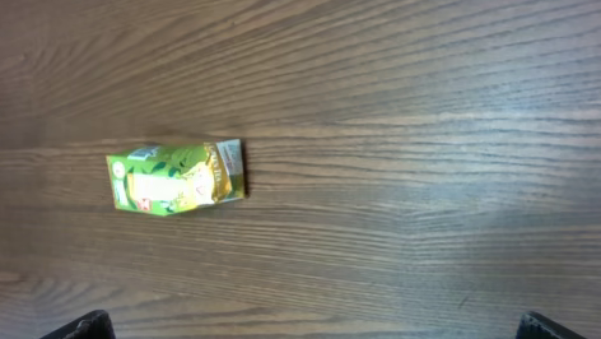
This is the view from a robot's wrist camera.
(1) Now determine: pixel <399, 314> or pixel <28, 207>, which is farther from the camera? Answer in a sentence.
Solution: Pixel <28, 207>, it's more distant.
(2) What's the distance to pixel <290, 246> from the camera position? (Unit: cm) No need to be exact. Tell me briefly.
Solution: Around 36 centimetres.
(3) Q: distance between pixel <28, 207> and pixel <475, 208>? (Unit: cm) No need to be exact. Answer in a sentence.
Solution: It's about 53 centimetres.
